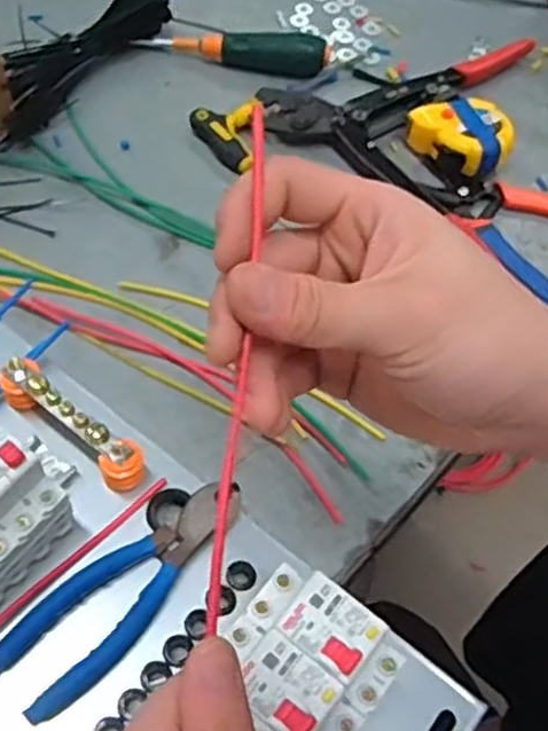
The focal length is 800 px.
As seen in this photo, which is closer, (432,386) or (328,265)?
(432,386)

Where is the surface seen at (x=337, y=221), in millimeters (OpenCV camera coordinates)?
(23, -52, 295)

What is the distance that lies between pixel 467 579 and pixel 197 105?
2.016ft

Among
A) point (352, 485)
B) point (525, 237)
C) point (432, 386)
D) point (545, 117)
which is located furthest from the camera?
point (545, 117)

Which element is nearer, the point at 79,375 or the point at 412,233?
the point at 412,233

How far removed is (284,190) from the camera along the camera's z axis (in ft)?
0.952

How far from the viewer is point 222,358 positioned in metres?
0.271

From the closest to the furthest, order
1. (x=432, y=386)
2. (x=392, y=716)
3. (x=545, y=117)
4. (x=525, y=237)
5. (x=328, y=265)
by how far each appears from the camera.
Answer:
(x=432, y=386) < (x=328, y=265) < (x=392, y=716) < (x=525, y=237) < (x=545, y=117)

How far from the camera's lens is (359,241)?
0.968 feet

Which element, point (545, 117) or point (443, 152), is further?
point (545, 117)

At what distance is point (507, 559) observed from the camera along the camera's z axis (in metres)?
0.947

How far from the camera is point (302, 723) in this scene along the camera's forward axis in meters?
0.350

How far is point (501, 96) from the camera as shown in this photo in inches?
28.62

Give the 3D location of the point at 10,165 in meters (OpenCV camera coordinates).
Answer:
(-0.205, -0.156, 0.619)

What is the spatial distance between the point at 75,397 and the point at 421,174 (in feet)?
1.127

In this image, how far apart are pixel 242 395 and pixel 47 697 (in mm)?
228

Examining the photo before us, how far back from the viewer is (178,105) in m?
0.681

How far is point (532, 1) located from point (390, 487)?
55.6cm

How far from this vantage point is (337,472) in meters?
0.510

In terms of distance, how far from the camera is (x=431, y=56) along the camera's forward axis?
2.468 feet

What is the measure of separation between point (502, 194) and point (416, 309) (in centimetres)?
41.9

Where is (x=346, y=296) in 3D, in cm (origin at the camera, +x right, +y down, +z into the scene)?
(2.4, -2.3, 27.2)

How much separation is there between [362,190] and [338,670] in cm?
21.5
